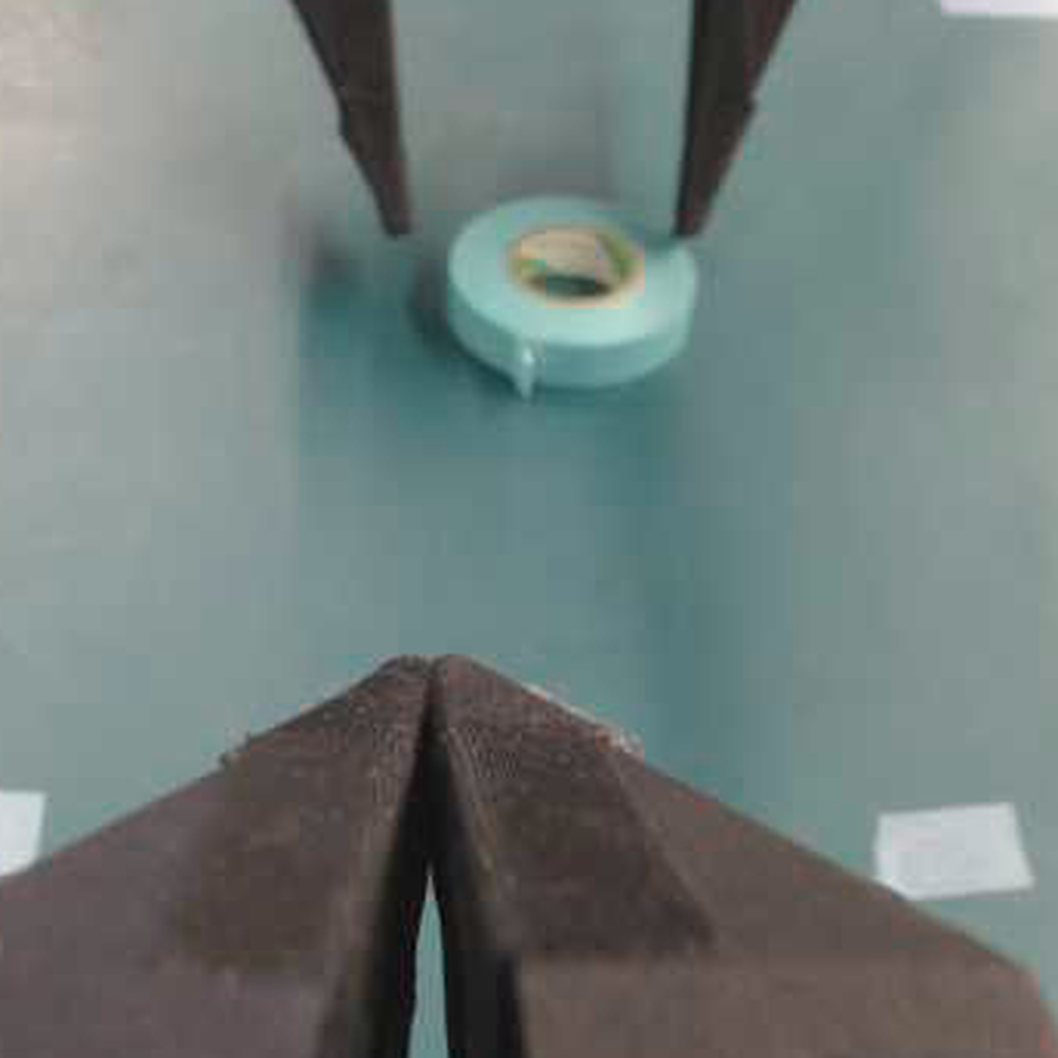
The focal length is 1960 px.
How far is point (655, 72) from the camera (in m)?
0.49
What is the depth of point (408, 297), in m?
0.42
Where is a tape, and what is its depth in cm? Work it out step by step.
Pixel: (566, 300)
Edge pixels: (451, 296), (695, 296)
Span in the image = 695 − 451 = 244 px
Physical span ≈ 5.2 cm
Depth = focal length × physical span / span in the image = 1960 × 5.2 / 244 = 41.8 cm
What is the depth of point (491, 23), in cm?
50.1
